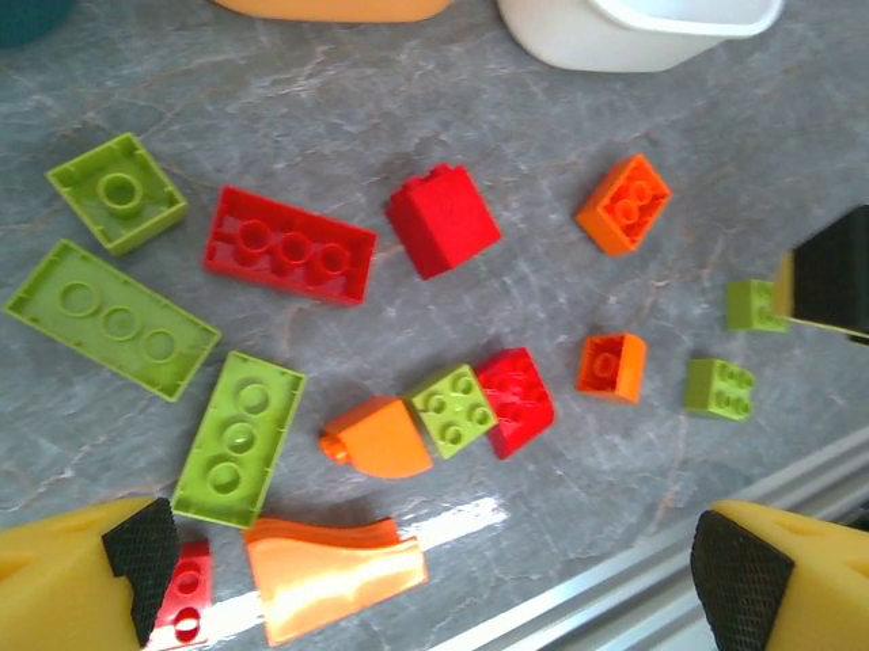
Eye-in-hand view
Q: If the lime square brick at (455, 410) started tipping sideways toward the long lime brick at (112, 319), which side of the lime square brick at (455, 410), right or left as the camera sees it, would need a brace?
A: left
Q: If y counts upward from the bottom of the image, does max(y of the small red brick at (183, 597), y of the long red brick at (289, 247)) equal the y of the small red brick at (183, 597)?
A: no
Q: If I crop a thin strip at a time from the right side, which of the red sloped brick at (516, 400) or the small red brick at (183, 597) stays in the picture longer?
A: the small red brick
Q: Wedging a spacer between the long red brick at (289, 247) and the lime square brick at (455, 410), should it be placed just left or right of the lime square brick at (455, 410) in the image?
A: left
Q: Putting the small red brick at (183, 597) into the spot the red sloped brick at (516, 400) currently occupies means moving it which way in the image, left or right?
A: right
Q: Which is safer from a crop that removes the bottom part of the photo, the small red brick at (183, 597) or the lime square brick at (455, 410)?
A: the lime square brick
